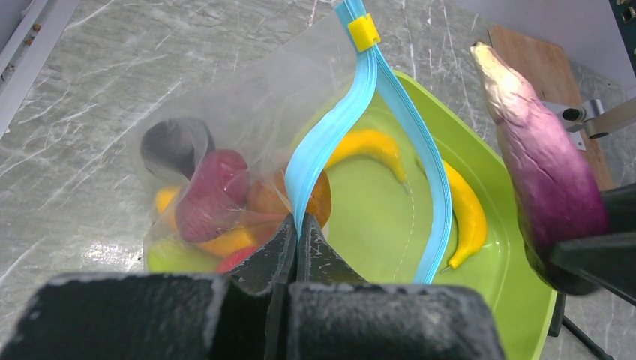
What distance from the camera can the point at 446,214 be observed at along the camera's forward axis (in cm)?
19.8

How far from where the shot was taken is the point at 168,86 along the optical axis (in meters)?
0.384

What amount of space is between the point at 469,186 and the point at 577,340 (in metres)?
0.287

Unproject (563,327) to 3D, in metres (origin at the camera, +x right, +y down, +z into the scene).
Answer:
(0.371, 0.218, 0.481)

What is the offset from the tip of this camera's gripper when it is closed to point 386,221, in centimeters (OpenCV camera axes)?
(9.8, 3.5, 28.0)

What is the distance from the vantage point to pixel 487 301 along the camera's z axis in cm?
43.8

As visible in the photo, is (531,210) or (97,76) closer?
(531,210)

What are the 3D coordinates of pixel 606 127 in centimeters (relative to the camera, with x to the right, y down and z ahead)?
(49.5, -9.4, 54.7)

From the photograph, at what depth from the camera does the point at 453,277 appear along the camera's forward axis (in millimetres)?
441

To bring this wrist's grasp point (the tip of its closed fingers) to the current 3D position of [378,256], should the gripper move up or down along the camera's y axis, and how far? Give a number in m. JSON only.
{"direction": "down", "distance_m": 0.077}

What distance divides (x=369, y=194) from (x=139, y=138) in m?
0.283

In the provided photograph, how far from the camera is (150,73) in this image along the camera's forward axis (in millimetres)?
381

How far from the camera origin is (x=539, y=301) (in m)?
0.393

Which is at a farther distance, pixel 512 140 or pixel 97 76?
pixel 97 76

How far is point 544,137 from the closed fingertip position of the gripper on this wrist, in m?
0.130

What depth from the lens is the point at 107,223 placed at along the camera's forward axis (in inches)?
12.46

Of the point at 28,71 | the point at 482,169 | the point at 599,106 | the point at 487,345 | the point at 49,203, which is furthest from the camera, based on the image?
the point at 599,106

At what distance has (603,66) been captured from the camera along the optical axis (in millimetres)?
772

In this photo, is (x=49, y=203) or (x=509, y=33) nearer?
(x=49, y=203)

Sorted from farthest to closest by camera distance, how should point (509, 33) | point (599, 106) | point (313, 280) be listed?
point (509, 33), point (599, 106), point (313, 280)

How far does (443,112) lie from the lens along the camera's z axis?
428mm

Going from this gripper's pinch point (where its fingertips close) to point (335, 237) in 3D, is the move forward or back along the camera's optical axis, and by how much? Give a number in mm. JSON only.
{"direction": "forward", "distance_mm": 246}

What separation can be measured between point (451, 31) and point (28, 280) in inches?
28.65

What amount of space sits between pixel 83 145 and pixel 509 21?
809mm

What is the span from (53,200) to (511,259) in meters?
0.561

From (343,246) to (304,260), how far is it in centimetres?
31.4

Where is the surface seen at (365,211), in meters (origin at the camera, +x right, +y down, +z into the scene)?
(0.063, 0.039, 0.422)
